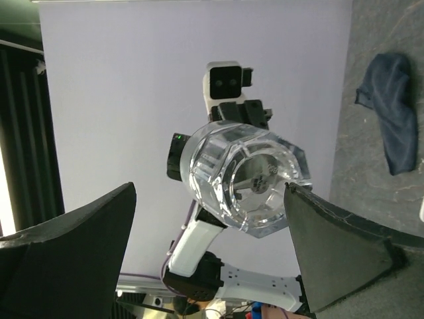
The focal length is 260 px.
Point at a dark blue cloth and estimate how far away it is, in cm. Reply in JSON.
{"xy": [390, 110], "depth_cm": 45.9}
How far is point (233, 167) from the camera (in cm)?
15.3
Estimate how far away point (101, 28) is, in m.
0.784
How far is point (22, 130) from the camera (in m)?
2.051
